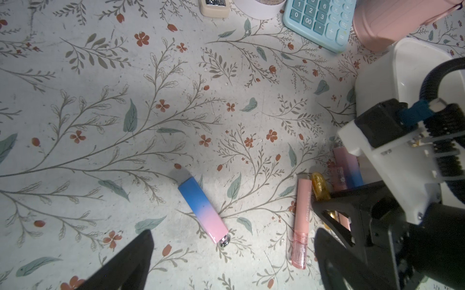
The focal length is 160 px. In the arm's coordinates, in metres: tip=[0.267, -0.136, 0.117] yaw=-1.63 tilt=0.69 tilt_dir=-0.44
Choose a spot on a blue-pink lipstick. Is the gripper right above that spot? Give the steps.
Blue-pink lipstick: pixel (202, 209)
Going straight down, the gripper lands at: (209, 208)
Offset right in the picture: about -0.008 m
Offset up in the picture: about 0.001 m
Picture right, in the arm's axes = (cos(yaw), sin(yaw)) = (cos(-1.63), sin(-1.63)) = (-0.059, -0.998)
Picture up, in the arm's axes = (-sin(yaw), cos(yaw)) = (0.998, -0.059)
Move = offset right * picture right + offset up * picture up = -0.008 * (-0.059, -0.998) + 0.001 * (0.998, -0.059) = (0.001, 0.008) m
Target = tip + move = (0.267, -0.136) + (0.001, 0.008) = (0.268, -0.128) m
Length of the move = sqrt(0.001^2 + 0.008^2) = 0.008 m
Lined up (within 0.02 m)? 0.008 < 0.02, so yes
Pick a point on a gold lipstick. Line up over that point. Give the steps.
Gold lipstick: pixel (318, 185)
Going straight down, the gripper lands at: (209, 208)
Offset right in the picture: about 0.146 m
Offset up in the picture: about 0.019 m
Picture right, in the arm's axes = (cos(yaw), sin(yaw)) = (cos(-1.63), sin(-1.63)) = (-0.059, -0.998)
Picture up, in the arm's axes = (-sin(yaw), cos(yaw)) = (0.998, -0.059)
Move = offset right * picture right + offset up * picture up = 0.146 * (-0.059, -0.998) + 0.019 * (0.998, -0.059) = (0.010, -0.147) m
Target = tip + move = (0.267, -0.136) + (0.010, -0.147) = (0.277, -0.283) m
Length of the move = sqrt(0.010^2 + (-0.147)^2) = 0.147 m
Lined up before moving (within 0.02 m)? 0.147 >= 0.02, so no
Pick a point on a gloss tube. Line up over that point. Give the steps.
Gloss tube: pixel (302, 223)
Going straight down, the gripper lands at: (209, 208)
Offset right in the picture: about 0.120 m
Offset up in the picture: about -0.025 m
Picture right, in the arm's axes = (cos(yaw), sin(yaw)) = (cos(-1.63), sin(-1.63)) = (-0.059, -0.998)
Picture up, in the arm's axes = (-sin(yaw), cos(yaw)) = (0.998, -0.059)
Move = offset right * picture right + offset up * picture up = 0.120 * (-0.059, -0.998) + (-0.025) * (0.998, -0.059) = (-0.032, -0.118) m
Target = tip + move = (0.267, -0.136) + (-0.032, -0.118) = (0.235, -0.254) m
Length of the move = sqrt((-0.032)^2 + (-0.118)^2) = 0.122 m
Lined up before moving (within 0.02 m)? 0.122 >= 0.02, so no
